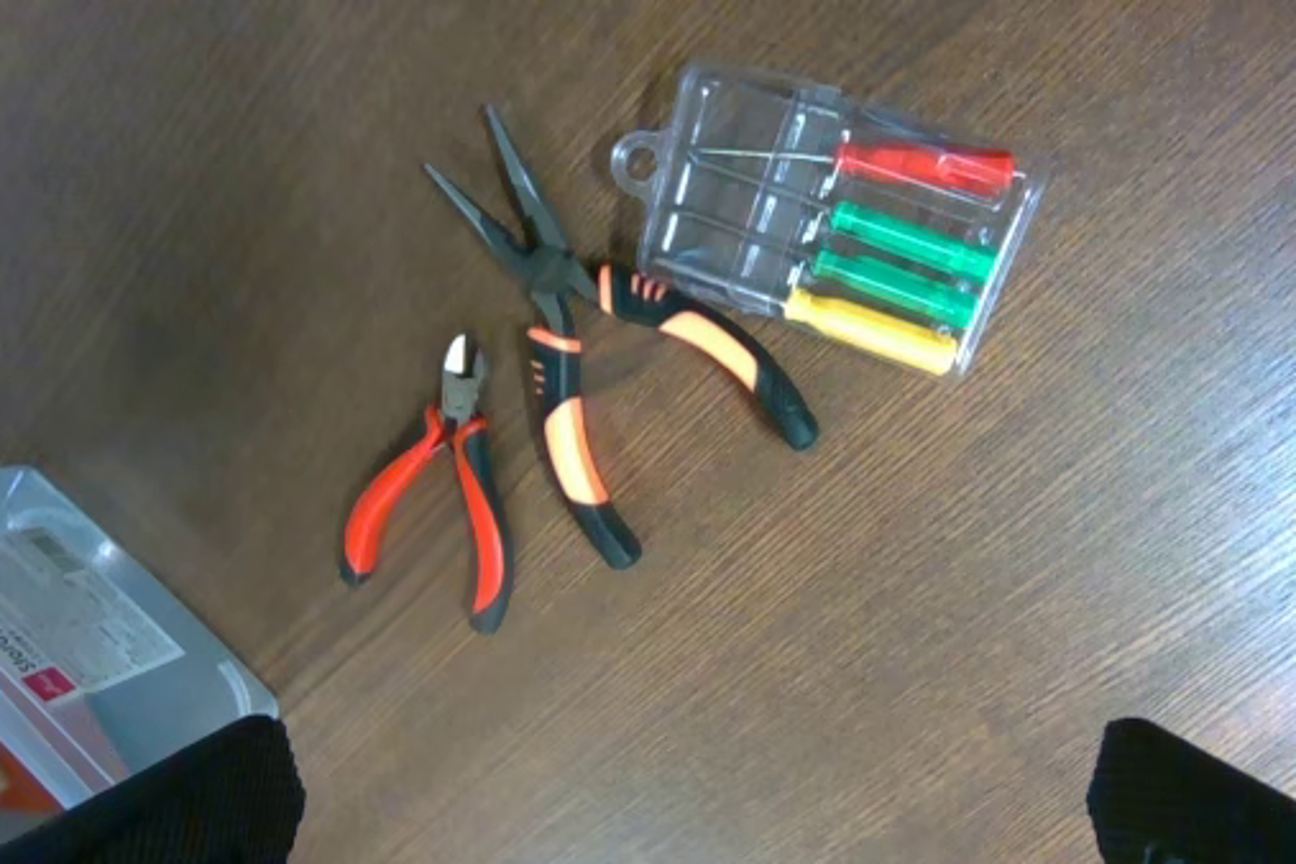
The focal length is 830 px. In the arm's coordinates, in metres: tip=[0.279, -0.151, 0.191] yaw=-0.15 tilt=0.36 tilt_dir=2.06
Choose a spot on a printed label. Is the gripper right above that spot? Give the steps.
Printed label: pixel (37, 609)
Spot straight below the gripper: (819, 477)
Offset right in the image ≈ -0.283 m
Offset up in the image ≈ -0.054 m
Image right, in the arm's axes = (cos(yaw), sin(yaw)) = (cos(-0.15), sin(-0.15)) = (0.989, -0.149)
Image up, in the arm's axes = (-sin(yaw), cos(yaw)) = (0.149, 0.989)
Move = offset right × image right + offset up × image up = -0.283 × (0.989, -0.149) + (-0.054) × (0.149, 0.989) = (-0.288, -0.011) m
Goal = tip + move = (0.279, -0.151) + (-0.288, -0.011) = (-0.009, -0.162) m
Length of the move = √((-0.288)² + (-0.011)²) = 0.288 m
Lined up (within 0.02 m)? 0.288 ≥ 0.02, so no
